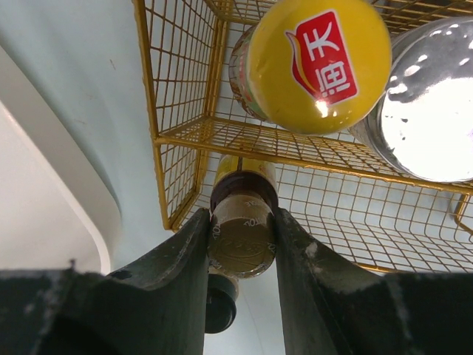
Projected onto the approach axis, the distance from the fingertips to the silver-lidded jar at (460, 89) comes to 0.9 cm.
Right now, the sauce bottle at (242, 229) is 2.8 cm from the gripper tips.
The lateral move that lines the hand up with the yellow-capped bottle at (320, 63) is 1.7 cm to the right.
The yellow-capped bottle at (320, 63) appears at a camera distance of 7.0 cm.
